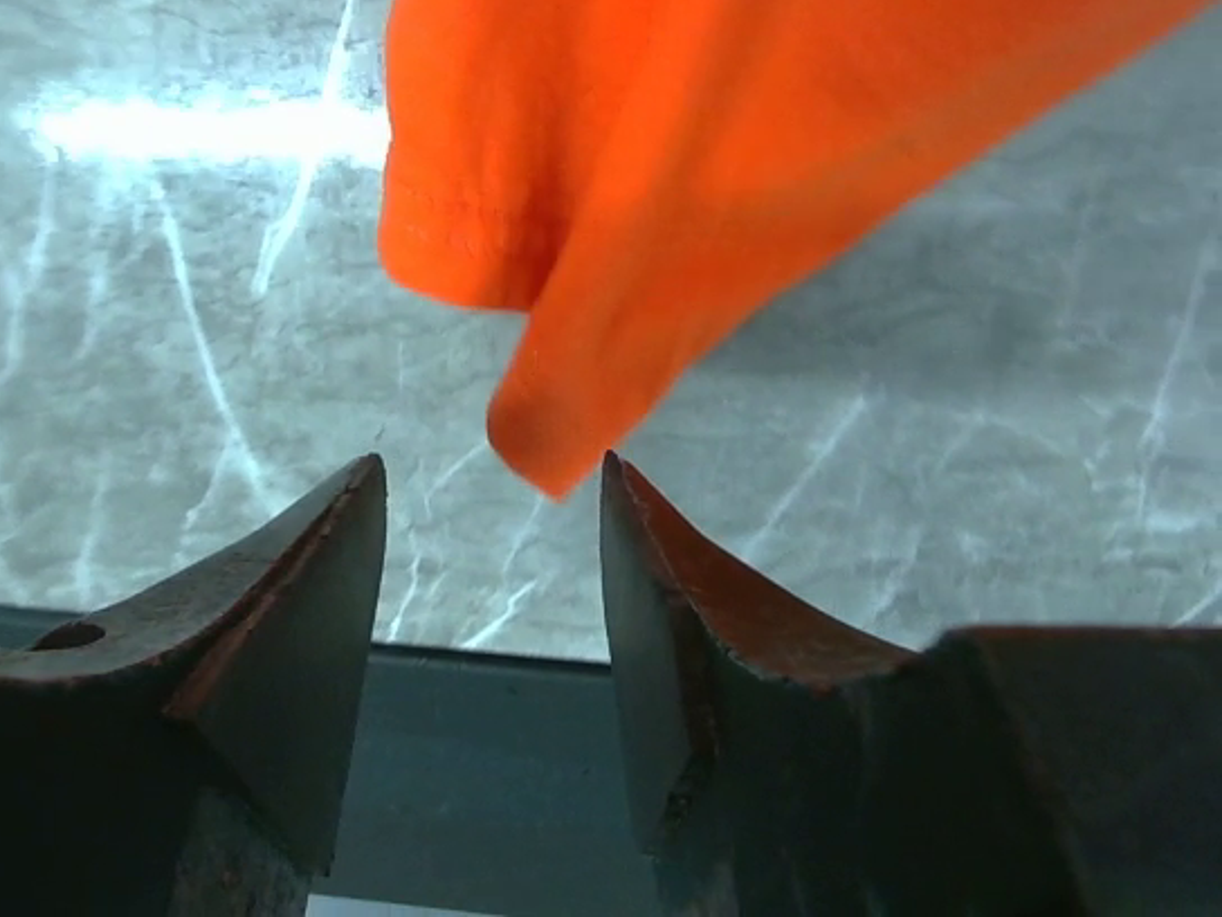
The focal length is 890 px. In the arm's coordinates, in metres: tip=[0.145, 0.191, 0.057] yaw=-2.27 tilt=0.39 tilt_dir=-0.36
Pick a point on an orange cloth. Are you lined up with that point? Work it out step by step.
Orange cloth: at (679, 61)
Where the gripper would land: (509, 418)
Gap right in the picture: about 0.027 m
Gap up in the picture: about 0.063 m
Picture right, in the arm's axes = (cos(yaw), sin(yaw)) = (cos(-2.27), sin(-2.27)) = (-0.644, -0.765)
Picture up, in the arm's axes = (-sin(yaw), cos(yaw)) = (0.765, -0.644)
Move = gap right * picture right + gap up * picture up = 0.027 * (-0.644, -0.765) + 0.063 * (0.765, -0.644) = (0.031, -0.061) m
Goal = tip + move = (0.145, 0.191) + (0.031, -0.061) = (0.176, 0.130) m
Length of the move = sqrt(0.031^2 + (-0.061)^2) = 0.068 m
Lined up (within 0.02 m)? 0.068 >= 0.02, so no
